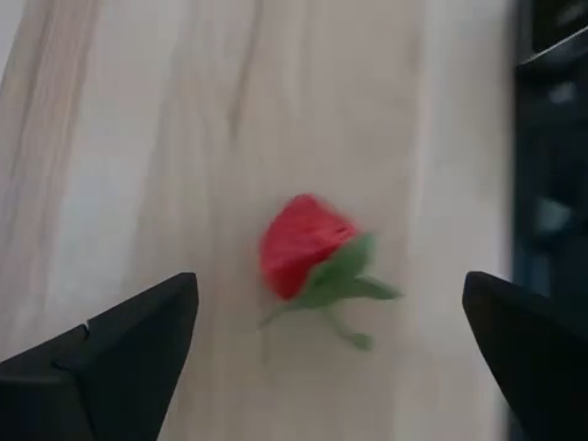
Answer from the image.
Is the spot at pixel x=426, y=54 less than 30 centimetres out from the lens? Yes
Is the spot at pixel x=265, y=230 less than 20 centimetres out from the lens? Yes
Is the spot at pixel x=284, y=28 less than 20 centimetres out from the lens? Yes
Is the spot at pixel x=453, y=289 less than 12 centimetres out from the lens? No
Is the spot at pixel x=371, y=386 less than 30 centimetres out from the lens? Yes
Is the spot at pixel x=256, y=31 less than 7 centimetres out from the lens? No
